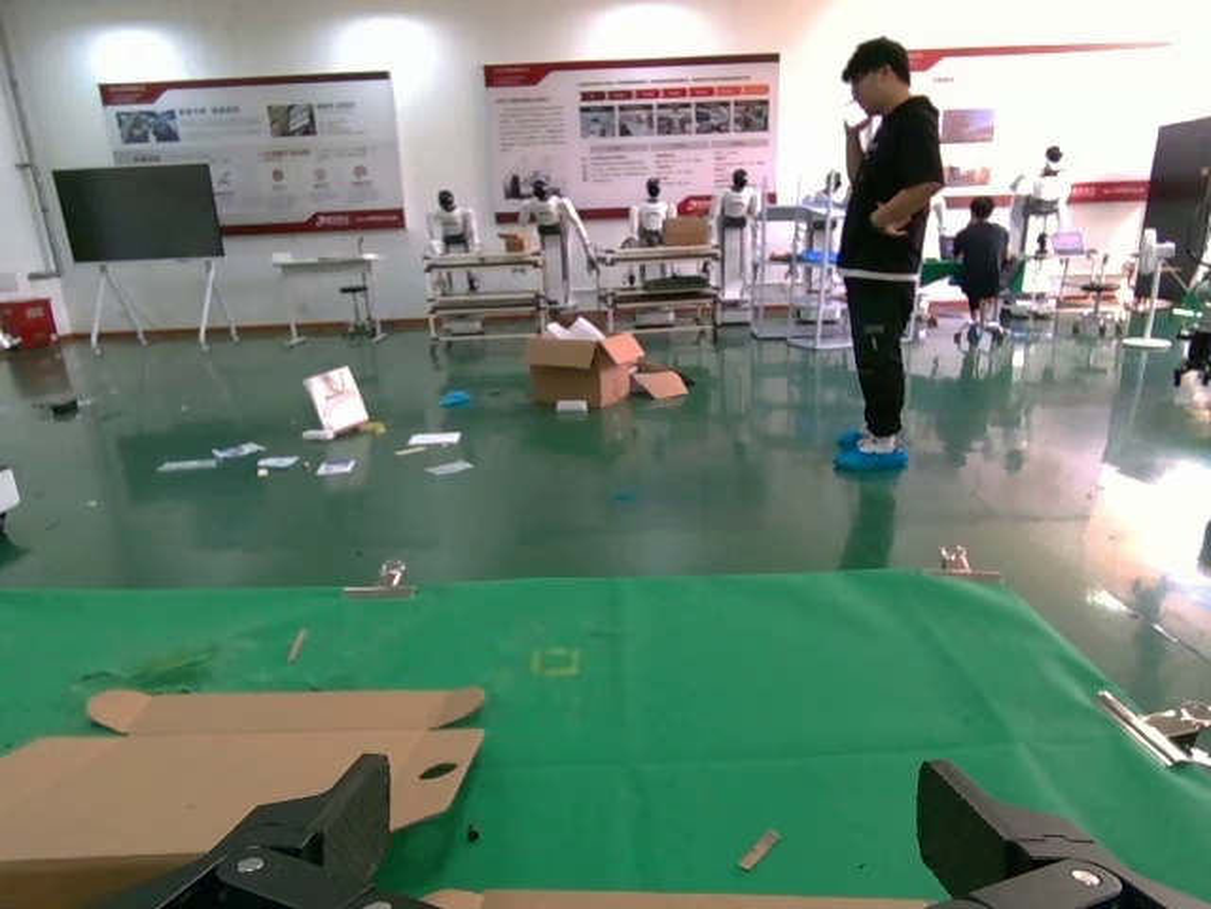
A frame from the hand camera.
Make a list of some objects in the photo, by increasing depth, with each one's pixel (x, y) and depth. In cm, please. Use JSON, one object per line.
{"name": "open cardboard box", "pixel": [84, 820], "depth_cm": 42.0}
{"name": "open cardboard box", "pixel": [602, 374], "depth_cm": 432.9}
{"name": "white standing fan", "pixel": [1153, 252], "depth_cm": 577.0}
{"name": "red toolbox", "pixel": [31, 322], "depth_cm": 673.8}
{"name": "white humanoid robot", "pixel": [733, 213], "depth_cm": 675.5}
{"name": "black display screen", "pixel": [165, 211], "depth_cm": 682.5}
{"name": "white humanoid robot", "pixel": [555, 216], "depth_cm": 687.9}
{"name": "white humanoid robot", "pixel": [648, 218], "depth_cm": 692.1}
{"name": "white humanoid robot", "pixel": [451, 230], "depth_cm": 694.9}

